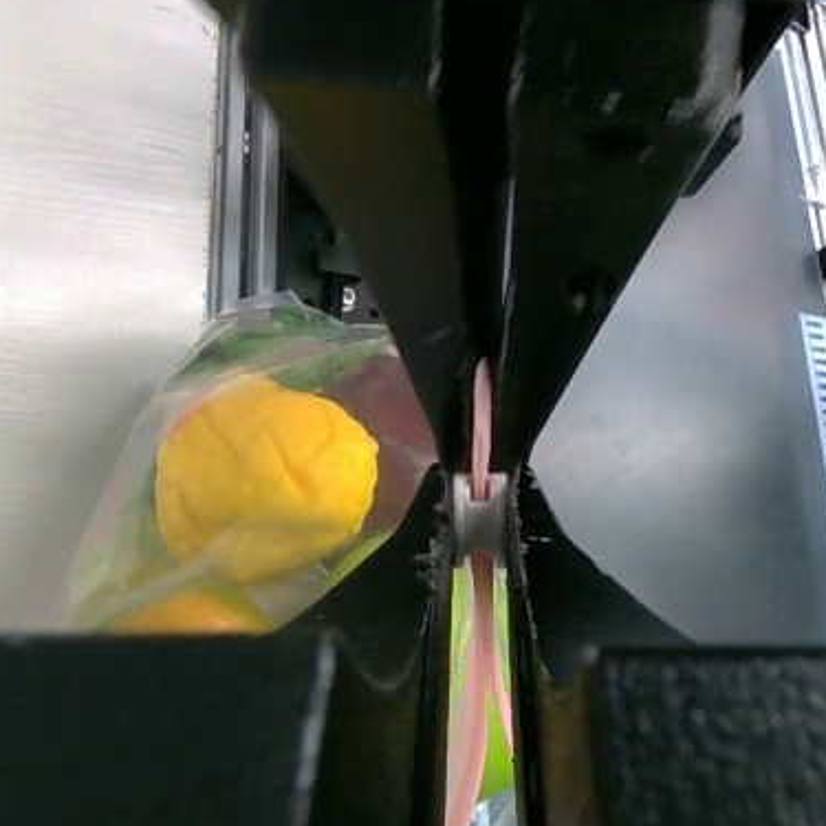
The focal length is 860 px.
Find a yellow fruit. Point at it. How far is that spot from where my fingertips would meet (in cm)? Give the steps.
Where the fingertips would meet: at (481, 483), depth ≈ 14.9 cm
Yellow fruit: at (267, 474), depth ≈ 24.9 cm
Forward = object depth - fingertip depth = 24.9 - 14.9 = 10.0 cm
Right of the fingertips ≈ -6.3 cm
Down from the fingertips ≈ 0.9 cm
Distance = sqrt(forward^2 + right^2 + down^2) = sqrt(10.0^2 + (-6.3)^2 + 0.9^2) = 11.9 cm
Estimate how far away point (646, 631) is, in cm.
8.3
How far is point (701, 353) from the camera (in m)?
0.657
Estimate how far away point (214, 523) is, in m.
0.251
